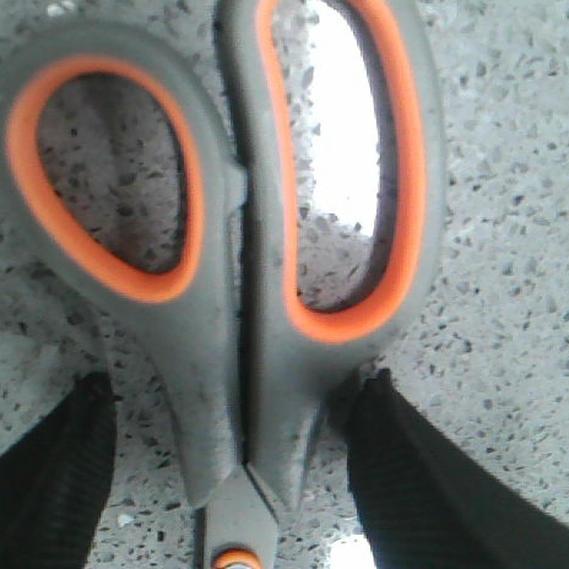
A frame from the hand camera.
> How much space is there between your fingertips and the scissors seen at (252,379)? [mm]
The fingertips are 9 mm from the scissors seen at (252,379).
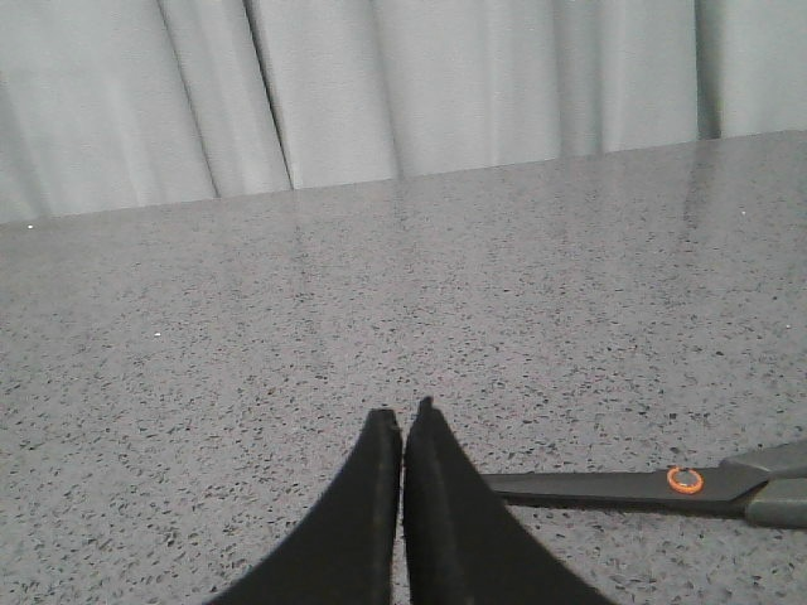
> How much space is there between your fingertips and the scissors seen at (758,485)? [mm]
The fingertips are 142 mm from the scissors seen at (758,485).
